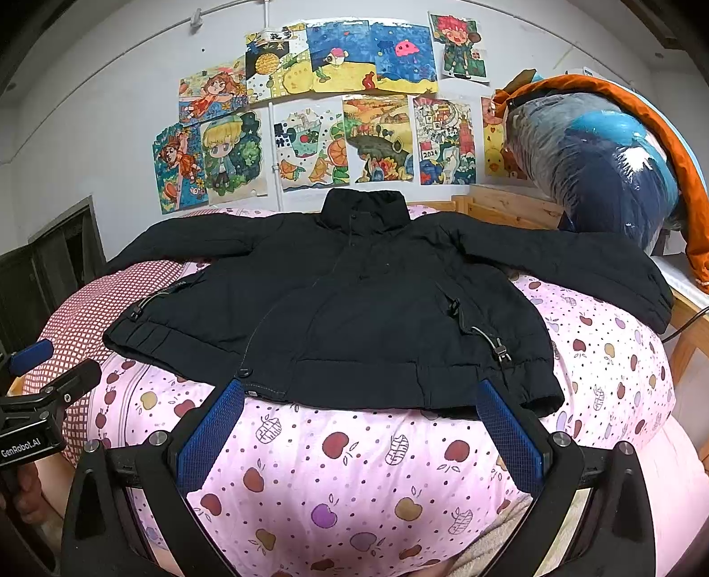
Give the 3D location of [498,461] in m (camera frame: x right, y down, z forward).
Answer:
(0.108, 0.129, 0.158)

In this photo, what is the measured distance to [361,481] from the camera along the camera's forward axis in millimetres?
155

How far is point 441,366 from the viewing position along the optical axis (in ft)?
0.655

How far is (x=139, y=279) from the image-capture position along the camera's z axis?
0.384 metres

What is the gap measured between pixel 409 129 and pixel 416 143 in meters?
0.062

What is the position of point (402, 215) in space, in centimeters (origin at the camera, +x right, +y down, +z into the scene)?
(12.1, -18.7, 68.5)

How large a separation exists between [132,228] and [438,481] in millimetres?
1345

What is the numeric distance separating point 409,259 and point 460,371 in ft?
1.056

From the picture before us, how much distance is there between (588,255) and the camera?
0.331 metres

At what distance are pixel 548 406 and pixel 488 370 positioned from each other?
2.40 inches

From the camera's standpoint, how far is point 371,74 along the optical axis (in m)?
0.819

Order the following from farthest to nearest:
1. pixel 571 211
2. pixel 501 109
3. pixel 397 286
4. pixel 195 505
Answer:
1. pixel 501 109
2. pixel 571 211
3. pixel 397 286
4. pixel 195 505

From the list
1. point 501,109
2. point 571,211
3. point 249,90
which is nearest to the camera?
point 571,211

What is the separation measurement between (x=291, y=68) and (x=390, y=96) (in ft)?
1.293

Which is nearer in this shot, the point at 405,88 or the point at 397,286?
the point at 397,286

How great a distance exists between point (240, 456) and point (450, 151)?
3.819 feet

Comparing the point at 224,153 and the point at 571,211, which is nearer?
the point at 571,211

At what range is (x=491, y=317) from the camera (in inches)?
10.52

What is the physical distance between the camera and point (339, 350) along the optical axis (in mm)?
224

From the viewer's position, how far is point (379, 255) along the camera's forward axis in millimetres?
548

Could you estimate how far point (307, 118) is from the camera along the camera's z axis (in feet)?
2.865

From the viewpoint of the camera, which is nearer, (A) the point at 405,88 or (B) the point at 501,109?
(B) the point at 501,109

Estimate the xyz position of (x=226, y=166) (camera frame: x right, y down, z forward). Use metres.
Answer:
(-0.480, -0.462, 0.895)
